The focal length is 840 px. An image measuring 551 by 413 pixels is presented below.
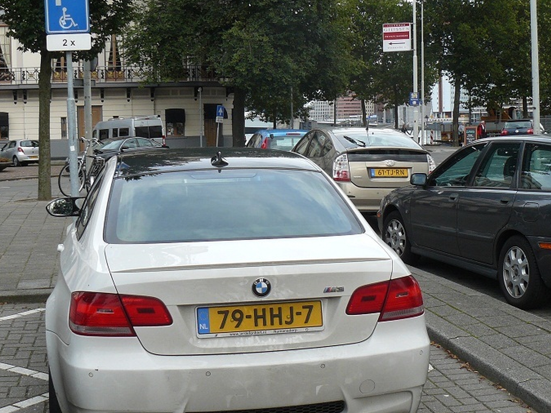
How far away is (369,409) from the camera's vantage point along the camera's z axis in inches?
145

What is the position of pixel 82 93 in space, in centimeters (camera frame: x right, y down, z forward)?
(-1221, -711, 5236)

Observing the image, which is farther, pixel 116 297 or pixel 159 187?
pixel 159 187

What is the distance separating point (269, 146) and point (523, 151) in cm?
1304

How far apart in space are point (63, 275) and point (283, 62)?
118 feet

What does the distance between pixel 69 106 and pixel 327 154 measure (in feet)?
13.5

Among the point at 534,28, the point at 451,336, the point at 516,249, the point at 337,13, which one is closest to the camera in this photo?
the point at 451,336

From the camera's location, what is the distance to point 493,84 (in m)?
63.0

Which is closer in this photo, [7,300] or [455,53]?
[7,300]

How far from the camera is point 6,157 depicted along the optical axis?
142 feet

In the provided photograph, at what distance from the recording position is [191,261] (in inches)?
142

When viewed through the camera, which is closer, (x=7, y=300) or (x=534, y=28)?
(x=7, y=300)

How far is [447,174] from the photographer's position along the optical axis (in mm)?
8789

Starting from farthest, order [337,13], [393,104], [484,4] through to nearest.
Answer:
[393,104], [484,4], [337,13]

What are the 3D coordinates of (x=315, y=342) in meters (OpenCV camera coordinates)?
(0.17, 0.58, 3.63)

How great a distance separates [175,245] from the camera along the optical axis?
12.5 ft

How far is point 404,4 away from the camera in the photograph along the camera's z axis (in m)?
68.3

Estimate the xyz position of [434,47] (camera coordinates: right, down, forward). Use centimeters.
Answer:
(1200, -1200, 6318)

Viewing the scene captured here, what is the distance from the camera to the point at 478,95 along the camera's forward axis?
208 feet

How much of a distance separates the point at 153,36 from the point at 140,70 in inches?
323

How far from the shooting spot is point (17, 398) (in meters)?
4.97

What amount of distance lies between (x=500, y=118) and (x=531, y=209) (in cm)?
7374

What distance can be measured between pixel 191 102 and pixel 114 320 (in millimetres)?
50960
